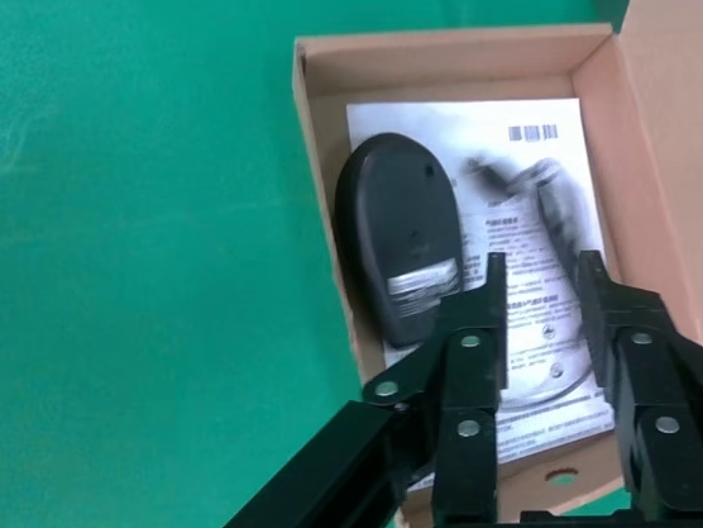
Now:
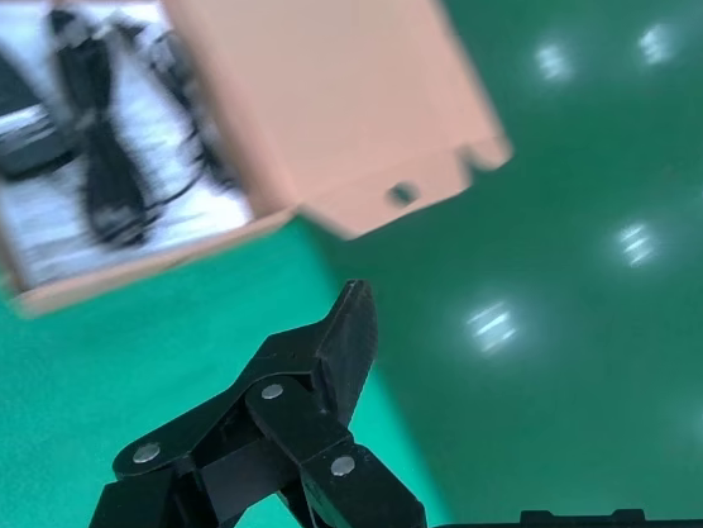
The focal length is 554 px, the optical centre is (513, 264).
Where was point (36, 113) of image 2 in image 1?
[448, 269]
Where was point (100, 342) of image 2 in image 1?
out of view
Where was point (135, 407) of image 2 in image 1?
out of view
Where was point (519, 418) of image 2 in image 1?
out of view
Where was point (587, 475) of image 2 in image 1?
out of view
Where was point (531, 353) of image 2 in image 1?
out of view
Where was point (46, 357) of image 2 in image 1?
out of view
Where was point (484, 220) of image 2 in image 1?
out of view
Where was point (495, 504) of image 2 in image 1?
out of view
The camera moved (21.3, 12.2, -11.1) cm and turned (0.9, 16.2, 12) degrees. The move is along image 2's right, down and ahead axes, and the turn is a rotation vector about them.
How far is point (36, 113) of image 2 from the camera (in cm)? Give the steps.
Match in image 1: (448, 269)
Lens distortion: small
With the camera's turn undone = (448, 269) rotated by (-0.9, -16.2, -12) degrees = (284, 310)
Disparity in x = 284 − 36 = 248 px
Pixels from centre = 284 − 513 = -229 px
Depth = (focal length × move right − pixels from centre × move ahead) ÷ disparity = (554 × 21.3 − (-229) × (-11.1)) ÷ 248 = (11800.2 − 2541.9) ÷ 248 = 9258.3 ÷ 248 = 37.3 cm
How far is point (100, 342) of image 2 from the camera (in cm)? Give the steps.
Match in image 1: out of view, so can't triangulate
Estimated depth ≈ 38.3 cm
